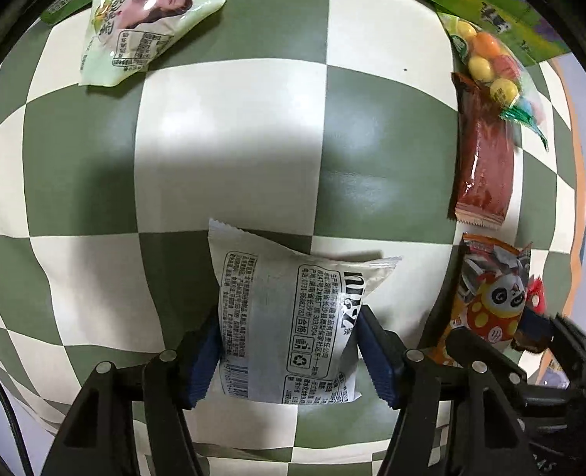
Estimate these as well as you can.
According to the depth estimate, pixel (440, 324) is 0.118 m from the camera.
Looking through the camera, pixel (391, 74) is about 0.086 m away.
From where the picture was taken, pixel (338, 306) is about 0.091 m away.
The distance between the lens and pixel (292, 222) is 0.097 m.
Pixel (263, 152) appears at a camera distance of 0.089 m.
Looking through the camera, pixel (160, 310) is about 0.099 m away.
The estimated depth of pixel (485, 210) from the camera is 0.099 m.
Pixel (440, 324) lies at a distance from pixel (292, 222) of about 0.111 m.
